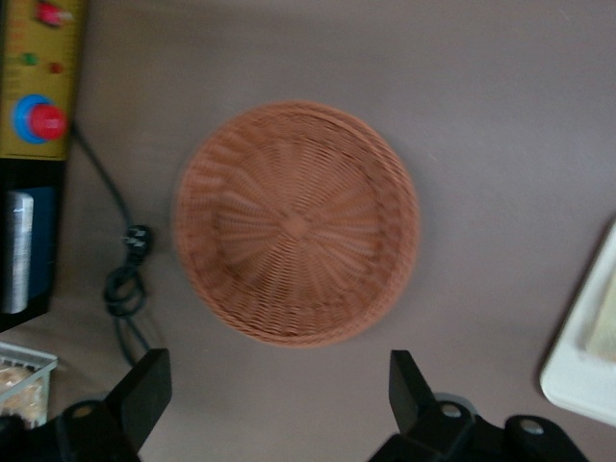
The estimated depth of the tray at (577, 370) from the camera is four hundred seventy-two millimetres.
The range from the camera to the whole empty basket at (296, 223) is four hundred eighty-one millimetres.
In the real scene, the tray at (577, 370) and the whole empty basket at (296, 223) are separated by four hundred three millimetres, point to point.
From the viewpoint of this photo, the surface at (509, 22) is four hundred twenty-four millimetres away.
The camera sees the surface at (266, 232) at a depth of four hundred eighty-nine millimetres.
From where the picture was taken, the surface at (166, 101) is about four hundred ninety-three millimetres away.
